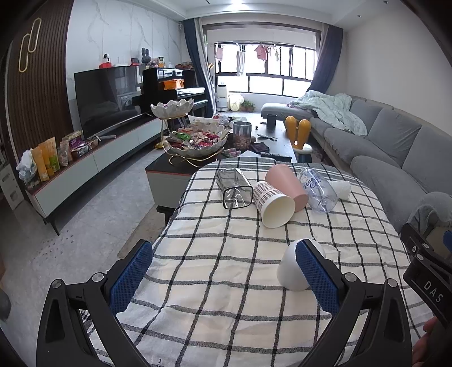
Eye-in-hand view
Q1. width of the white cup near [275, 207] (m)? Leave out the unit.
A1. 0.062

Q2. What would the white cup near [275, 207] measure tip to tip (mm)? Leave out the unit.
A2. 90

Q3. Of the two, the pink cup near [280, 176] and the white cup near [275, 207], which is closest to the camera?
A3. white cup

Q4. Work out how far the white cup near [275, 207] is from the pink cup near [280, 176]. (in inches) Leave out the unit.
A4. 3.9

